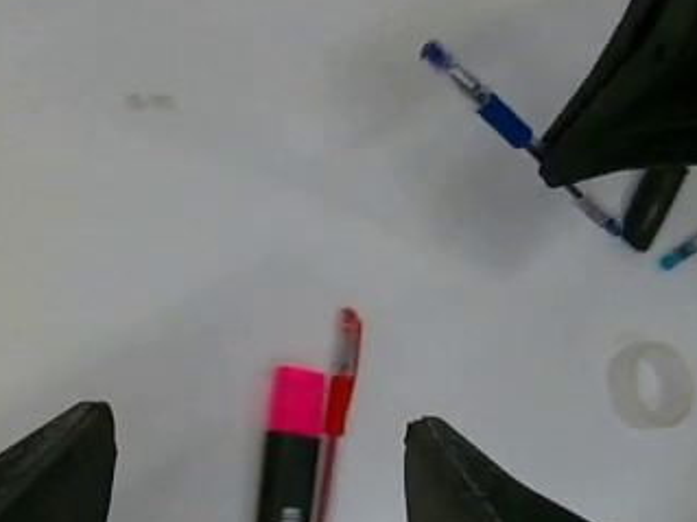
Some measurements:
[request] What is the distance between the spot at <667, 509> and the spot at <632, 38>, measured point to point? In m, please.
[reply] Around 0.320 metres
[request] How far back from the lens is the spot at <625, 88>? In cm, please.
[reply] Around 33.1 centimetres
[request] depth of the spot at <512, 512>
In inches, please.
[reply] Around 3.8 inches
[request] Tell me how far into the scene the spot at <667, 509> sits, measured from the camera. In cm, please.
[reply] Around 51.9 centimetres
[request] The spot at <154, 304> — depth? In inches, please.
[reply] Around 15.8 inches
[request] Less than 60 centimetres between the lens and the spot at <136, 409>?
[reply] Yes
